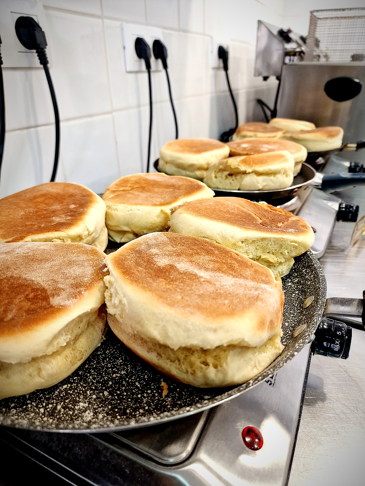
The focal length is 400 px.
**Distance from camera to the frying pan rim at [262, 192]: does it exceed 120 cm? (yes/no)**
No

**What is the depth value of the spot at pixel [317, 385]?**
44 cm

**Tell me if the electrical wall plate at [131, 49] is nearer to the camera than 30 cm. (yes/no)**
No

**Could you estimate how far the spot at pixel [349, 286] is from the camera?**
56 cm

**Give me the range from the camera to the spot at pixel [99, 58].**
64 cm

